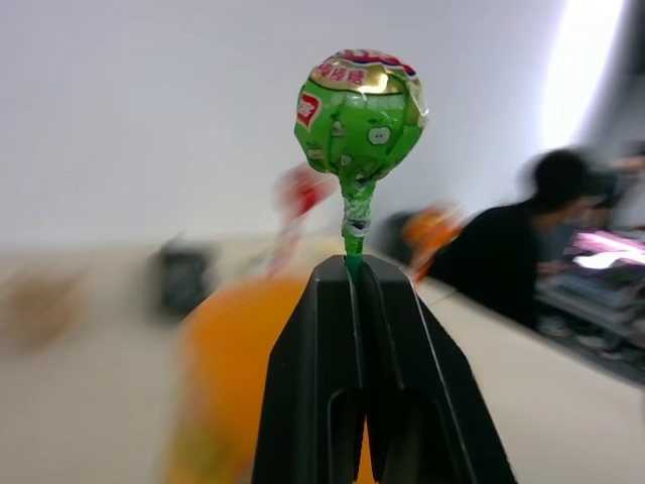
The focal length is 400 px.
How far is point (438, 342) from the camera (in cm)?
6.6
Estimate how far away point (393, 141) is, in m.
0.09
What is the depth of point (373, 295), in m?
0.08
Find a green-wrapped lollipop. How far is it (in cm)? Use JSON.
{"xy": [362, 110], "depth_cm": 9.0}
